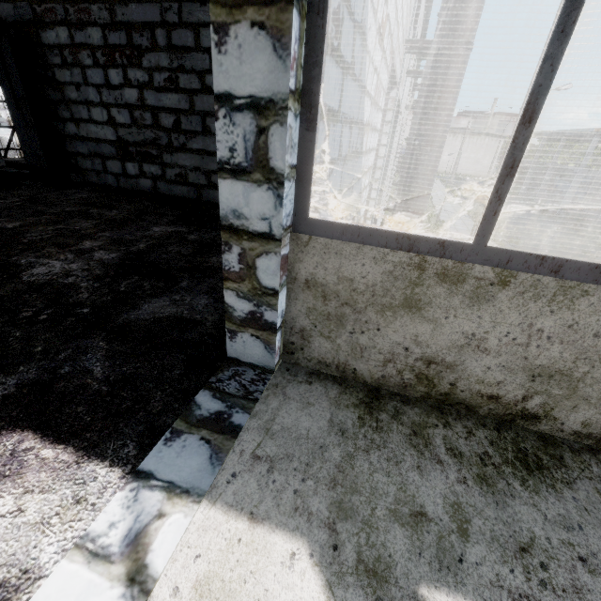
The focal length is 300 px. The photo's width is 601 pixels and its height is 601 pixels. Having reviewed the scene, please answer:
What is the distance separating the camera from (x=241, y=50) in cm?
104

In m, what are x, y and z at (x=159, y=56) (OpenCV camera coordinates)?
(-1.98, -3.42, 4.22)

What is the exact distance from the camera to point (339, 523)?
42.5 inches

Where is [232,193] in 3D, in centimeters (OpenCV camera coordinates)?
(-29, -46, 130)

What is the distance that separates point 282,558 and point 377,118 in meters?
4.77

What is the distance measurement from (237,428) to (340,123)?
1915mm

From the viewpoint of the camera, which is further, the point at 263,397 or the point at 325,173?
the point at 325,173

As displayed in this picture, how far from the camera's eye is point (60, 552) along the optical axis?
3.07ft

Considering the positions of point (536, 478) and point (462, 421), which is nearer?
point (536, 478)

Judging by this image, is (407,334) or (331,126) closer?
(407,334)

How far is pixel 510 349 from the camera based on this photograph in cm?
136

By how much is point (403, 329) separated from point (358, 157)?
7.54ft

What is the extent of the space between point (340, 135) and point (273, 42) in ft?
3.68

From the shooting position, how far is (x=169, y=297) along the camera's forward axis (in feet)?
7.61

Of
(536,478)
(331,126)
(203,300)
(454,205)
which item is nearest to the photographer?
(536,478)

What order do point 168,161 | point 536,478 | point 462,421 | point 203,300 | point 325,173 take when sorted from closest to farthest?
1. point 536,478
2. point 462,421
3. point 325,173
4. point 203,300
5. point 168,161

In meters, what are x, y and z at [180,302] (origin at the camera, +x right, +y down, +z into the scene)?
(-0.90, 0.02, 2.26)

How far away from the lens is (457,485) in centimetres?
124

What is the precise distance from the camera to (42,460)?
3.85 ft

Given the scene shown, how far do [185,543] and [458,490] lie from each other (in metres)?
1.04

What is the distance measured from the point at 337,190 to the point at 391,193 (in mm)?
37785

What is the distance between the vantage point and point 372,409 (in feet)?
5.05

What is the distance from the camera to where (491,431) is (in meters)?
1.48
